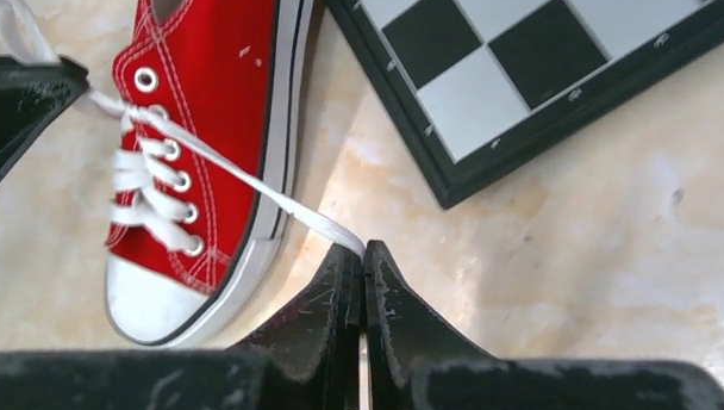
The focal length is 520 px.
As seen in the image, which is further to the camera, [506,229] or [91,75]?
[91,75]

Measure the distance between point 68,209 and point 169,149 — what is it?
0.156 meters

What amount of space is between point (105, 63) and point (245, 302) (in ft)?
0.622

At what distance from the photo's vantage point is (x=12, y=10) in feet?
0.649

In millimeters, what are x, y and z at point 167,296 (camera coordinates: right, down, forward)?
(-95, 44, 257)

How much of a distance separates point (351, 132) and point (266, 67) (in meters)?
0.053

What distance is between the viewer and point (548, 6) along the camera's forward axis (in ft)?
0.663

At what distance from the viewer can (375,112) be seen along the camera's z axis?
0.836 feet

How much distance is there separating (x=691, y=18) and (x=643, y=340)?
0.407ft

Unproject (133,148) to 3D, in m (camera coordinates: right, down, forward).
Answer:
(-0.106, -0.027, 0.242)

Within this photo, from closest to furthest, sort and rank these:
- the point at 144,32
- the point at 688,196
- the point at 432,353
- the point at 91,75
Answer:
the point at 432,353 → the point at 688,196 → the point at 144,32 → the point at 91,75

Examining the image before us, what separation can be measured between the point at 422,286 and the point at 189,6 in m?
0.162

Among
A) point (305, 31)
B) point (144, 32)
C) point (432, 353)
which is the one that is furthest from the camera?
point (305, 31)

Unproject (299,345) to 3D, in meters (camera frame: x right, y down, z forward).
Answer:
(-0.009, 0.021, 0.078)

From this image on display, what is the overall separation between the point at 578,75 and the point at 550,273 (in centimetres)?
8.2

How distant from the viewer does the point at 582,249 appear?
21.3cm

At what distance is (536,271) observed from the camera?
22.0cm

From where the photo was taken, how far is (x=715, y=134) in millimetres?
194

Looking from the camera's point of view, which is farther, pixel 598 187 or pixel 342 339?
pixel 598 187

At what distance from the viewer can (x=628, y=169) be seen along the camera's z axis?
0.207 m

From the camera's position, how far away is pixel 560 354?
21.5 cm

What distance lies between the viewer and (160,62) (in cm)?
22.1

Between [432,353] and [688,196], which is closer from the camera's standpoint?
[432,353]
